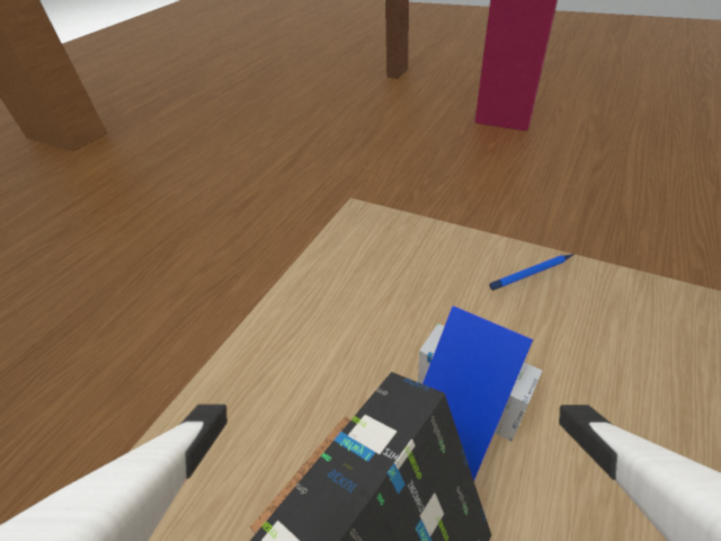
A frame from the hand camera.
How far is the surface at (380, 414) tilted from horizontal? 19 degrees
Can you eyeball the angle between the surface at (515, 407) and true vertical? 0 degrees
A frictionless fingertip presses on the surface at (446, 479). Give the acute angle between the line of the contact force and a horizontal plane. 19 degrees
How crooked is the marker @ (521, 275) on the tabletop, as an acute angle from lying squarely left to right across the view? 24 degrees
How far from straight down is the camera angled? 45 degrees
